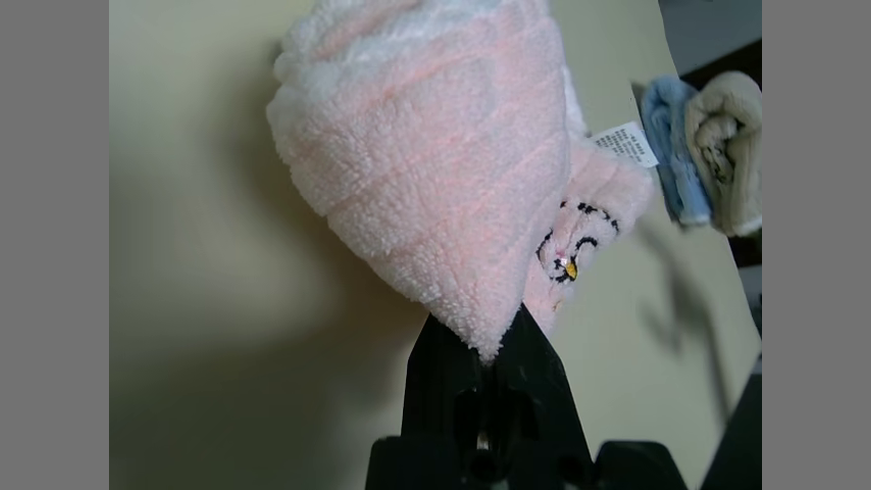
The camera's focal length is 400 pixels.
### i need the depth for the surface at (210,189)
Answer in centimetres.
It's 11.1 centimetres away.

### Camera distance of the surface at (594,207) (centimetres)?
Somewhere near 12.8 centimetres.

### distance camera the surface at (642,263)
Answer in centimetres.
It's about 33.7 centimetres away.

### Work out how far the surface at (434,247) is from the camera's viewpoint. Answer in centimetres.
I'd say 7.9 centimetres.

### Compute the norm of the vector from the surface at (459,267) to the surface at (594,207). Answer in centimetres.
Looks like 6.9 centimetres.

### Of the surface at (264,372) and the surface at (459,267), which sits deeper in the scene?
The surface at (264,372) sits farther back.

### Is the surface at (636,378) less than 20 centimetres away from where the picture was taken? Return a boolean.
false

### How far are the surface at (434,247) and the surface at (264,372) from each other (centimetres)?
About 6.6 centimetres, straight-line.

